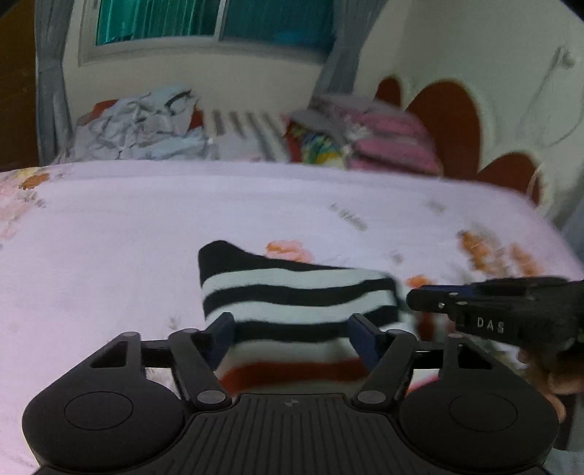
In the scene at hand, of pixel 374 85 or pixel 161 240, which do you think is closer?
pixel 161 240

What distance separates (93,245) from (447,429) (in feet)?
1.100

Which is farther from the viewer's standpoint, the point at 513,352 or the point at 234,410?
the point at 513,352

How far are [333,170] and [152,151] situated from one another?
777 mm

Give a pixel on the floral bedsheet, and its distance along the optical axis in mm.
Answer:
(110, 227), 276 mm

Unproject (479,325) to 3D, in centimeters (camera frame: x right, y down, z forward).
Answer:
(12.4, 4.7, 14.6)

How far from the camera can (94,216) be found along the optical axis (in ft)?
0.919

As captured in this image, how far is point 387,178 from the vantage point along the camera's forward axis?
516mm

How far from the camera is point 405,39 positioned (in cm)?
136.0

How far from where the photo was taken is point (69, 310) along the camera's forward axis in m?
0.191

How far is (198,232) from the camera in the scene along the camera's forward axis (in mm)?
305

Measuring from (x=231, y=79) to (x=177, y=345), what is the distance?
1.747 meters

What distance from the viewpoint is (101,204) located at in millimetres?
297

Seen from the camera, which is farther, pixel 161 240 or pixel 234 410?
pixel 161 240

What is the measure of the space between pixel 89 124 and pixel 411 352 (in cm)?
127.1

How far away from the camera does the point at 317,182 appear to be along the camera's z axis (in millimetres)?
436

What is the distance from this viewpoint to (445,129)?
116.5 cm

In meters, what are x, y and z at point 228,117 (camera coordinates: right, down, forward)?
(-0.370, -0.790, 1.420)
